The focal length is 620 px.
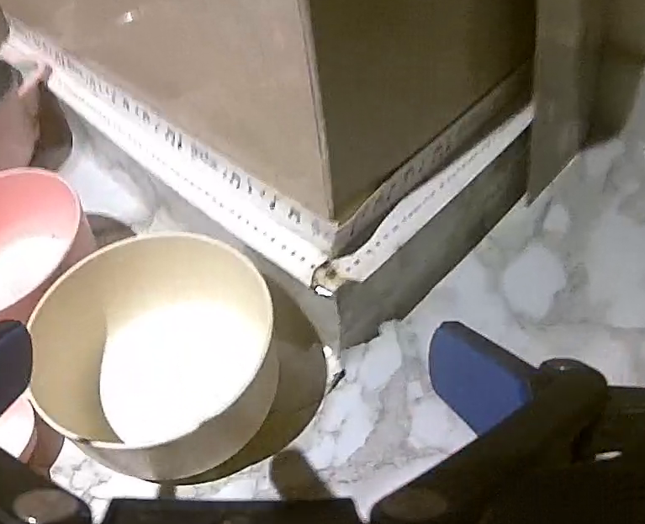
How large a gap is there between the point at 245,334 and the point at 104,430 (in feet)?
0.276

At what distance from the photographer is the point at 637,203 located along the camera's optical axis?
35.1 cm

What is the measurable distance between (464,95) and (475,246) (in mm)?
89

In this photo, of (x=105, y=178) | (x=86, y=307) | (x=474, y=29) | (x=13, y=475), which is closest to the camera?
(x=13, y=475)

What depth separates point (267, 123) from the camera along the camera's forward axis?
25.0 cm

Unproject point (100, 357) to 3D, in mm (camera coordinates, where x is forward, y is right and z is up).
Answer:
(308, -112, -51)

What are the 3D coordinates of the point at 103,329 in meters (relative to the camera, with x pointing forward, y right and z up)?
(0.308, -0.111, -0.036)

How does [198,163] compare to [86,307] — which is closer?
[86,307]

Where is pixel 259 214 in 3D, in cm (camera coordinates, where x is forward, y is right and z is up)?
(29.5, -3.0, 2.3)

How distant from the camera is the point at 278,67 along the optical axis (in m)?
0.219

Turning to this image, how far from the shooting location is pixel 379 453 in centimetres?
27.3

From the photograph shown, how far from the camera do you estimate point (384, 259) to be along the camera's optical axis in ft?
0.900

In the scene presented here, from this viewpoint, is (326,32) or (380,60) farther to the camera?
(380,60)

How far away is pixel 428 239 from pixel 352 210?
52 mm

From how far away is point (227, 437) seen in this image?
24.8 cm

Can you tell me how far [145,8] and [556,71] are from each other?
214 mm

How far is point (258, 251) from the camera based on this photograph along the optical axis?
0.288 m

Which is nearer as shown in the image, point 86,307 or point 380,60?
point 380,60

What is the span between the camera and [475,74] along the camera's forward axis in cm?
28.8

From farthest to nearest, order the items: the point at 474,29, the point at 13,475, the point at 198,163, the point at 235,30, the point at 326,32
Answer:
the point at 198,163 > the point at 474,29 > the point at 235,30 > the point at 326,32 > the point at 13,475

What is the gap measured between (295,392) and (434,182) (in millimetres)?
119

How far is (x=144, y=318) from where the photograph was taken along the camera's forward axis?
322 millimetres

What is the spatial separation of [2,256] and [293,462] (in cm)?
22.8
